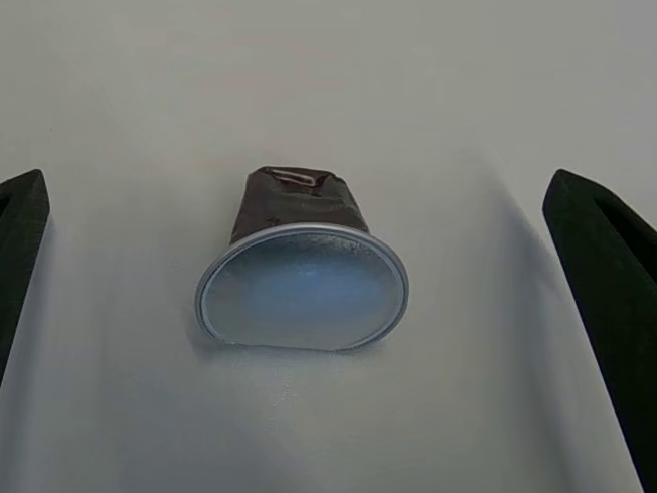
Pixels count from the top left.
Q: Quick one: depth of the spot at pixel (399, 349)? Measure in centimeters. Answer in JSON.
A: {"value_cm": 15.3}
Q: From the viewpoint of this shot, is the spot at pixel (194, 113) under 10 centimeters away? Answer in JSON.
A: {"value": false}
Q: If I drew a straight line from the spot at pixel (373, 40) to the spot at pixel (399, 349), how long would it be? Measure in centimeters. Answer in JSON.
A: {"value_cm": 9.3}
Q: Depth of the spot at pixel (190, 56) from the viewer? Measure in centimeters. Answer in JSON.
A: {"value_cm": 18.0}
Q: What's the camera depth reading for the spot at pixel (615, 55)? Measure in centimeters. Answer in JSON.
A: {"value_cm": 20.5}
Q: Checking: how far is the spot at pixel (373, 40) from my camera right now? Measure in centimeters. Answer in JSON.
A: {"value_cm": 19.2}
